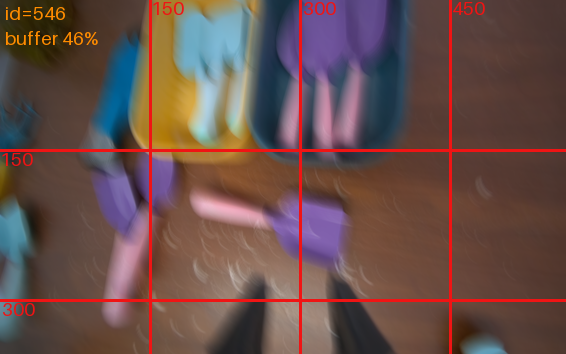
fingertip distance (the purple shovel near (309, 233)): 15.9 centimeters
